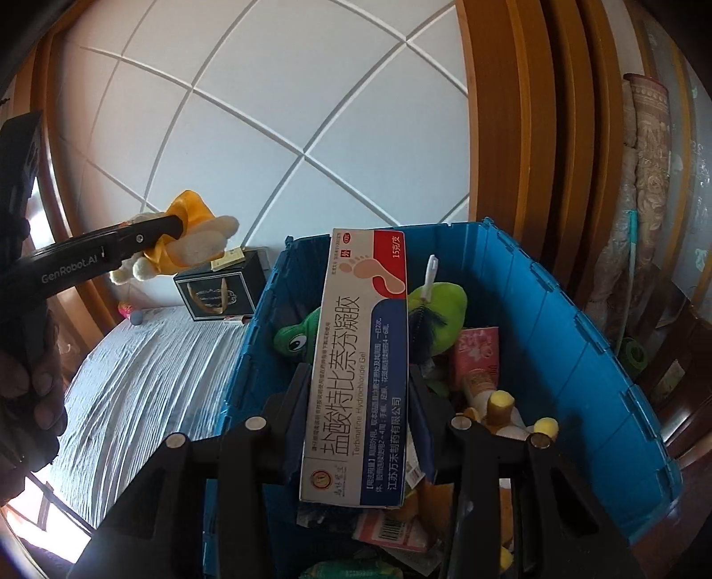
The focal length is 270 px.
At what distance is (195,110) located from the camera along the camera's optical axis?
1.788 ft

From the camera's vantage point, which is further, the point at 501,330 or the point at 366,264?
the point at 501,330

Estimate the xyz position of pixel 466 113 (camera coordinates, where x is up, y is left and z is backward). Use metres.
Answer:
(0.498, -0.293, -0.557)

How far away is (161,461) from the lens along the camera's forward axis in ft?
0.177

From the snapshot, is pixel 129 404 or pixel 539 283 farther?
pixel 129 404

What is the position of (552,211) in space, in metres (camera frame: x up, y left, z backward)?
(0.247, -0.543, -0.580)

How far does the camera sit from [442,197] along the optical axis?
2.322 feet

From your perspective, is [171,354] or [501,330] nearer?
[501,330]

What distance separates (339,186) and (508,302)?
52.4 centimetres

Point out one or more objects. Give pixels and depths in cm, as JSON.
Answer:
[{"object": "footprint graphic", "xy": [378, 271], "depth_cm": 13.3}]

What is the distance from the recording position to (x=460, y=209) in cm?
72.5

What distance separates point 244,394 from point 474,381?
13.18 inches

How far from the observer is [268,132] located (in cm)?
60.9

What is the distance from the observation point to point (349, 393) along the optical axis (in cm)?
10.4

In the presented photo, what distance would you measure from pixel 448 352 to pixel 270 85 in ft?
2.518

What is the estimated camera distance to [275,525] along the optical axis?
0.203m

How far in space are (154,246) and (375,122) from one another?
650 millimetres

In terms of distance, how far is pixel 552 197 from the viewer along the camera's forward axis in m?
0.567
